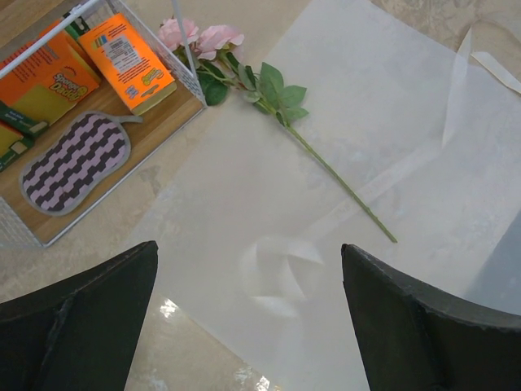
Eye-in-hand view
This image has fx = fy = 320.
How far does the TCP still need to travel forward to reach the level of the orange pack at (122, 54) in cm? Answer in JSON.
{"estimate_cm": 34}
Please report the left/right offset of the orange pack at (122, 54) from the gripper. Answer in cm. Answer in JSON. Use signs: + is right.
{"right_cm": -18}
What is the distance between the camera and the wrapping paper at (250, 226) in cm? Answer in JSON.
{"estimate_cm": 45}
